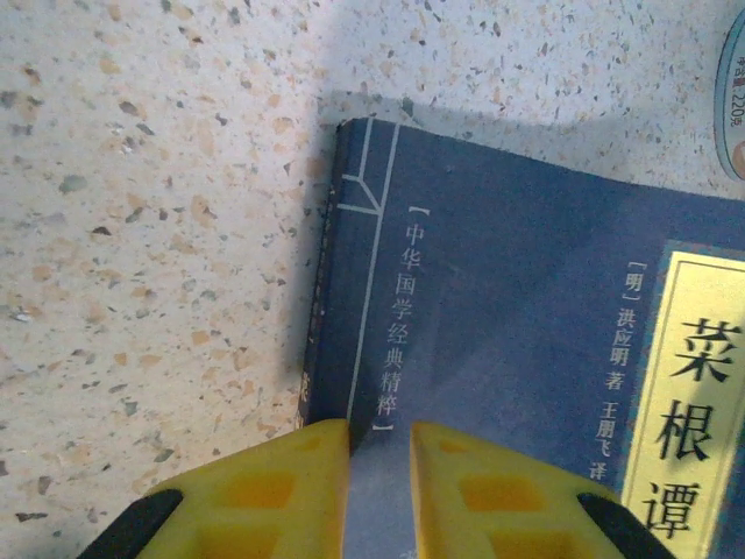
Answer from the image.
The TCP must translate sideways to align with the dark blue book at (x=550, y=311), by 4 cm to the right.
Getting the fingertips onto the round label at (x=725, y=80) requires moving 14 cm to the right, 6 cm up and 13 cm forward.
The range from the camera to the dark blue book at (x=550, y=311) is 11 cm.
